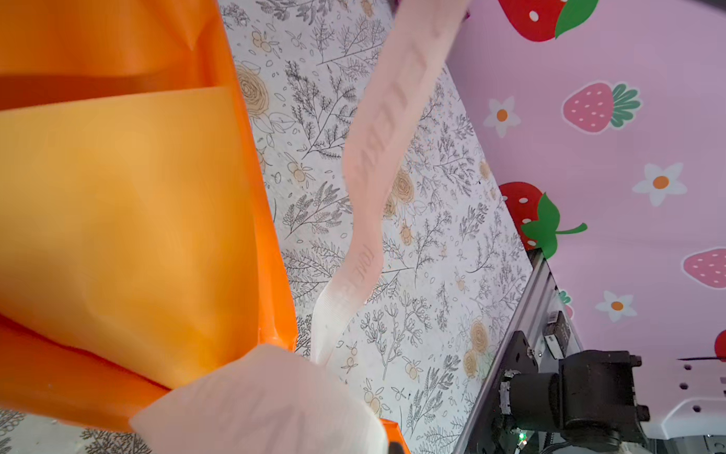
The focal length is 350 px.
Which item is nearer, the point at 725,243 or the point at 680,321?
the point at 725,243

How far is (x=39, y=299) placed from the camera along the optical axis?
11.1cm

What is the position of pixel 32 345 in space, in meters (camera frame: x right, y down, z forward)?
(-0.108, 0.037, 0.119)

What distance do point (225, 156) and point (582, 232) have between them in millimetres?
635

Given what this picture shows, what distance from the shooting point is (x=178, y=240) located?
13.2 centimetres

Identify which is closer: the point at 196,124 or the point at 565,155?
the point at 196,124

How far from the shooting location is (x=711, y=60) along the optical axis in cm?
43.0

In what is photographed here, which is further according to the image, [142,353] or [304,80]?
[304,80]

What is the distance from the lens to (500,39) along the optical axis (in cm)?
56.4

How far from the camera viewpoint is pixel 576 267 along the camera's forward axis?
620 millimetres

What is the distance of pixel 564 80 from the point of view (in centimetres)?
53.1

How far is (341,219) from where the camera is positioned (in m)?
0.322

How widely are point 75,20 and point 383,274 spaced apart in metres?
0.260

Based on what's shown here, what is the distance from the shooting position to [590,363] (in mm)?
346

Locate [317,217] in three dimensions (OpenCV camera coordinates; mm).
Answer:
(-39, -6, 303)

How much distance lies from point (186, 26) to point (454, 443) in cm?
38.3

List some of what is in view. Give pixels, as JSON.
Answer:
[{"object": "ribbon strand", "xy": [278, 446]}]
